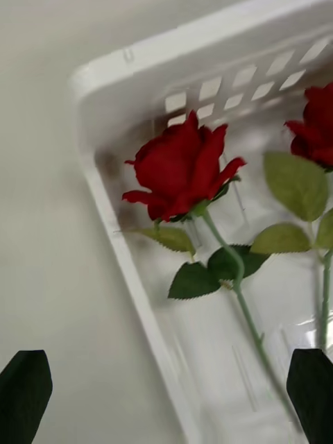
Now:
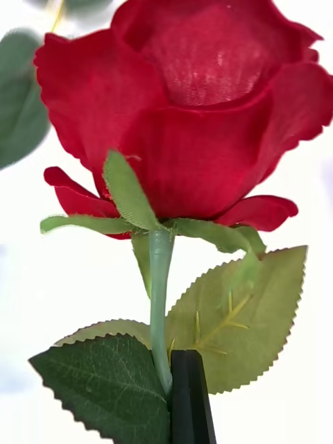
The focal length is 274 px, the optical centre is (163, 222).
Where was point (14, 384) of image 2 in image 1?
out of view
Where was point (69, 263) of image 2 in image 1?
out of view
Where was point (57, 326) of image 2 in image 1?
out of view
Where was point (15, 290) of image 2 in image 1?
out of view
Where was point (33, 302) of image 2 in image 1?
out of view
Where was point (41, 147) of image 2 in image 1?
out of view
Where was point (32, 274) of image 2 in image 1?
out of view
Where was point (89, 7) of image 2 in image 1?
out of view
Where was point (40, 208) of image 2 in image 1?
out of view
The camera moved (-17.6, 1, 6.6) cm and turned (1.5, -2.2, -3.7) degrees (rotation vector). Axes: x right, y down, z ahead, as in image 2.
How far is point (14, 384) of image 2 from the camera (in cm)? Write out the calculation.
Same point in image 1: out of view, so can't triangulate
Estimated depth: about 23.0 cm
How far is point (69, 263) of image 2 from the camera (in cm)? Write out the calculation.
Same point in image 1: out of view, so can't triangulate
Estimated depth: about 22.1 cm
